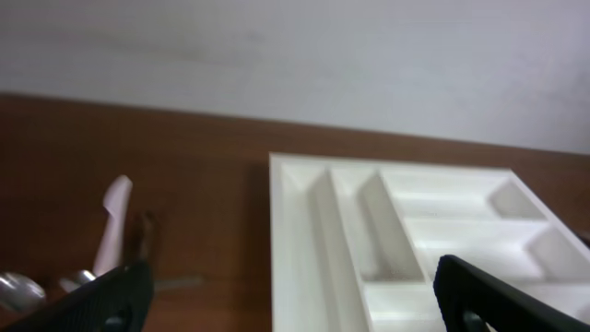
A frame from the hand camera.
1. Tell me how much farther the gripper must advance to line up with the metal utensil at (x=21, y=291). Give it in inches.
5.5
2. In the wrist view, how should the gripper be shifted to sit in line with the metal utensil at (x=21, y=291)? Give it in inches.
10.8 to the left, then 6.7 down
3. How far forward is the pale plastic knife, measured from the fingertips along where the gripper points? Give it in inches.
12.3
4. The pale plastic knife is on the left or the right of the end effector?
left
